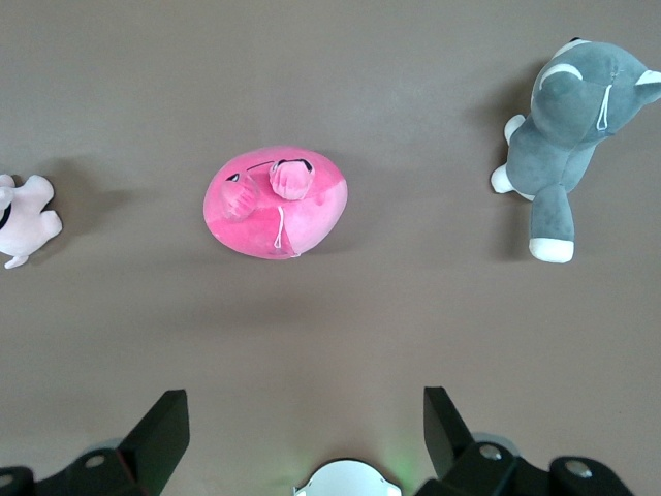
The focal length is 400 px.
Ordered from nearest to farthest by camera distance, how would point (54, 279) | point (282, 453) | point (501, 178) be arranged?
point (501, 178), point (54, 279), point (282, 453)

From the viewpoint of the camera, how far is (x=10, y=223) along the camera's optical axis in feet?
1.790

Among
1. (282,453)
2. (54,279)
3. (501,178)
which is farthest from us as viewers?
(282,453)

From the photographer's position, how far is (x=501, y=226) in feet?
1.995

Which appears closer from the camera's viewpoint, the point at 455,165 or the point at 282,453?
the point at 455,165

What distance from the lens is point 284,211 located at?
46.3 centimetres

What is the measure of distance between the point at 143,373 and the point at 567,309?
707mm

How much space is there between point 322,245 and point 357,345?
0.176 meters

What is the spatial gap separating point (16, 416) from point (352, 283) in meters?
0.638

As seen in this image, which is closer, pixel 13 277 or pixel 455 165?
pixel 455 165

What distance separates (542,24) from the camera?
549 millimetres

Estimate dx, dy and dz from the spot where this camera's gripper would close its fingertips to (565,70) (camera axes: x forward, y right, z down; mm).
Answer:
(258, 259, -250)

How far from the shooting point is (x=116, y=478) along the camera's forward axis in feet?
0.316

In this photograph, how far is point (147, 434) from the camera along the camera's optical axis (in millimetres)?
118

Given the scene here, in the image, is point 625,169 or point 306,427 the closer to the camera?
point 625,169

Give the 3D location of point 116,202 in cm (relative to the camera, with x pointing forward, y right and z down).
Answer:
(61.5, -33.6, -7.4)

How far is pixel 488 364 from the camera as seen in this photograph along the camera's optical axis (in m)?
0.656

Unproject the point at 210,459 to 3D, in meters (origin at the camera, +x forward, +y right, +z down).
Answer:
(0.705, -0.218, 0.373)

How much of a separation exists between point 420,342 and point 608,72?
0.436 metres

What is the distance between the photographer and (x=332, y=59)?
0.567 meters

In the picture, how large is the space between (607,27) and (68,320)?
3.046ft

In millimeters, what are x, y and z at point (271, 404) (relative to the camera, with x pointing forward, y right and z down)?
(679, -105, 264)

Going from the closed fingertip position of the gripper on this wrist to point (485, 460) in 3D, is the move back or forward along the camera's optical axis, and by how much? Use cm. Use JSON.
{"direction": "back", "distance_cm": 6.3}

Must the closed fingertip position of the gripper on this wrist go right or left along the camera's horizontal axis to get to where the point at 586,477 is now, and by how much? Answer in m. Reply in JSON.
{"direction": "right", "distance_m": 0.069}

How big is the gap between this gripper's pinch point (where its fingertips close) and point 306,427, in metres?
0.579

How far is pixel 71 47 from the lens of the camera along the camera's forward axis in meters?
0.571

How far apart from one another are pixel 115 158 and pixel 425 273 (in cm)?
50.6
